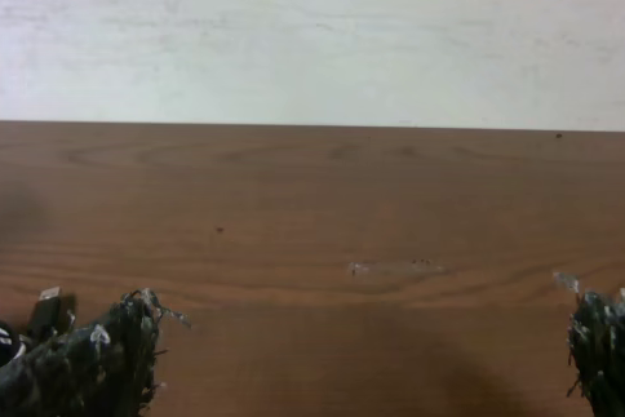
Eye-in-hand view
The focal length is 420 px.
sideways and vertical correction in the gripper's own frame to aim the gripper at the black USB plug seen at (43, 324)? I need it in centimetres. Go 20.9 cm left and 13.1 cm down.
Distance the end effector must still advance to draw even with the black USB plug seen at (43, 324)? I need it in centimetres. 14.0 cm forward.
